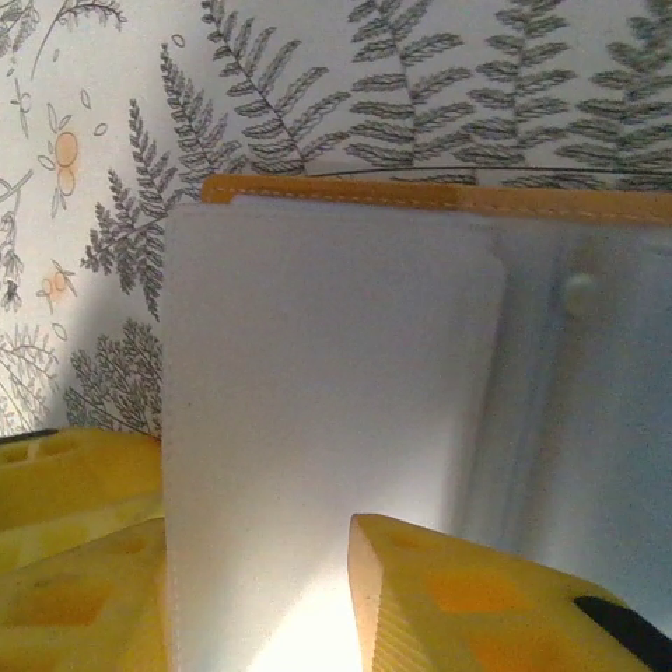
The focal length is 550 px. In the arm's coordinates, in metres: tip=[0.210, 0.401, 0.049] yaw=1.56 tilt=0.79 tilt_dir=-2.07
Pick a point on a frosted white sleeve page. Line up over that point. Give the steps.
Frosted white sleeve page: at (314, 392)
Spot straight below the gripper: (346, 500)
Error right in the image ≈ -0.007 m
Error up in the image ≈ 0.022 m
Image right, in the arm's axes = (cos(yaw), sin(yaw)) = (cos(1.56), sin(1.56)) = (0.011, 1.000)
Image up, in the arm's axes = (-sin(yaw), cos(yaw)) = (-1.000, 0.011)
Move = error right × image right + error up × image up = -0.007 × (0.011, 1.000) + 0.022 × (-1.000, 0.011) = (-0.022, -0.007) m
Goal = tip + move = (0.210, 0.401) + (-0.022, -0.007) = (0.188, 0.394) m
Distance to move = √((-0.022)² + (-0.007)²) = 0.023 m
Lined up before moving (within 0.02 m)? 0.023 ≥ 0.02, so no
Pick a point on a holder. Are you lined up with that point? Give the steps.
Holder: at (440, 196)
Spot straight below the gripper: (346, 500)
Error right in the image ≈ 0.016 m
Error up in the image ≈ 0.060 m
Image right, in the arm's axes = (cos(yaw), sin(yaw)) = (cos(1.56), sin(1.56)) = (0.011, 1.000)
Image up, in the arm's axes = (-sin(yaw), cos(yaw)) = (-1.000, 0.011)
Move = error right × image right + error up × image up = 0.016 × (0.011, 1.000) + 0.060 × (-1.000, 0.011) = (-0.060, 0.017) m
Goal = tip + move = (0.210, 0.401) + (-0.060, 0.017) = (0.150, 0.418) m
Distance to move = √((-0.060)² + 0.017²) = 0.062 m
Lined up (within 0.02 m)? 0.062 ≥ 0.02, so no
